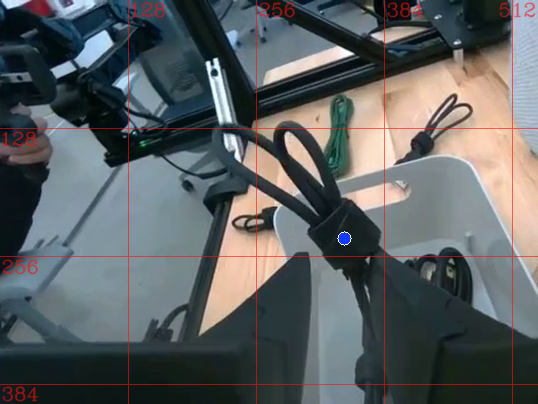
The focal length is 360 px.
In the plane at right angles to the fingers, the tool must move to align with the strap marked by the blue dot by 0.000 m to the right and 0.008 m up.
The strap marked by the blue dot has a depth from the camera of 0.108 m.
